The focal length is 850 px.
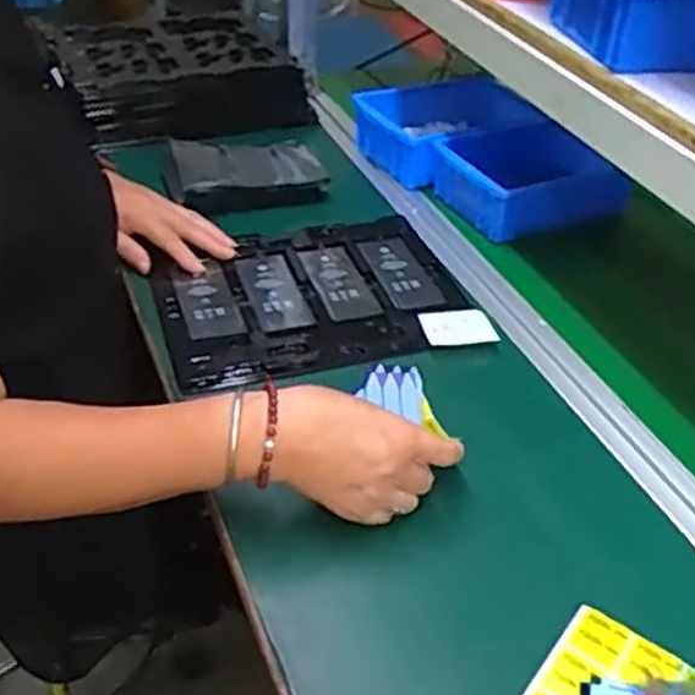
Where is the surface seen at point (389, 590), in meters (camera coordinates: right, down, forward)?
(0.027, 0.156, 0.538)

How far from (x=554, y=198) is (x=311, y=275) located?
255mm

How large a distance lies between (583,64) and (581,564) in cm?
36.5

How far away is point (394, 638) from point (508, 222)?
464mm

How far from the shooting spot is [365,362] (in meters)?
0.699

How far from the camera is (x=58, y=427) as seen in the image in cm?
51.3

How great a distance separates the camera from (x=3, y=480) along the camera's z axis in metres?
0.507

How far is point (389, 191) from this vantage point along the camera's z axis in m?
0.927

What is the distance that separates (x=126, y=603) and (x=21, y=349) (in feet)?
1.000

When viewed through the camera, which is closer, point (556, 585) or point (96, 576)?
point (556, 585)

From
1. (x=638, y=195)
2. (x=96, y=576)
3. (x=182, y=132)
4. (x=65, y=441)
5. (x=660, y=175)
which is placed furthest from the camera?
(x=182, y=132)

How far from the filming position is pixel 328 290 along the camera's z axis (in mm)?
776

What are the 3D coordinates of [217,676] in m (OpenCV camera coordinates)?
(-0.193, 0.488, 1.245)

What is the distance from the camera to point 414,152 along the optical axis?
92.1 centimetres

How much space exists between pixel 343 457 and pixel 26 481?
0.621 ft

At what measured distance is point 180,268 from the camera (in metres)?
0.794

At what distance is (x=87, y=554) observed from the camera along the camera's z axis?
2.604 ft

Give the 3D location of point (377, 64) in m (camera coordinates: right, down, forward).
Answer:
(0.043, -0.403, 1.222)

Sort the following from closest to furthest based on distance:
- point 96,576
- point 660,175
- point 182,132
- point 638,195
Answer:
point 660,175, point 96,576, point 638,195, point 182,132

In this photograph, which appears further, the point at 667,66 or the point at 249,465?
the point at 667,66

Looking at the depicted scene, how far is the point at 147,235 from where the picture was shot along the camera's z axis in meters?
0.776

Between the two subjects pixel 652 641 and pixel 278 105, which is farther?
pixel 278 105

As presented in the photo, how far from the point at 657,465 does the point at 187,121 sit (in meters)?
0.651
